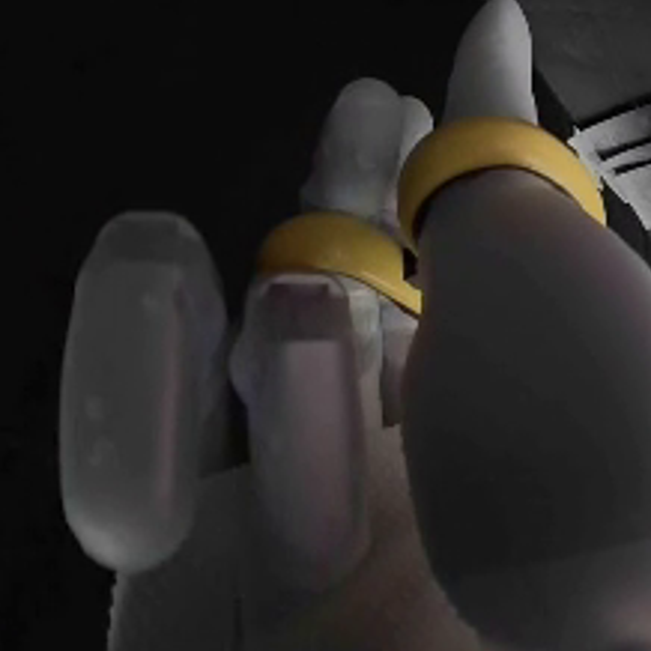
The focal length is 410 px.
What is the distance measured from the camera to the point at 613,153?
0.835 feet

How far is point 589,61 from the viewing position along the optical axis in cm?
19.4

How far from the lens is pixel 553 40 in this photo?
0.191 meters

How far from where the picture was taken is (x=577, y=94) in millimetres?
222
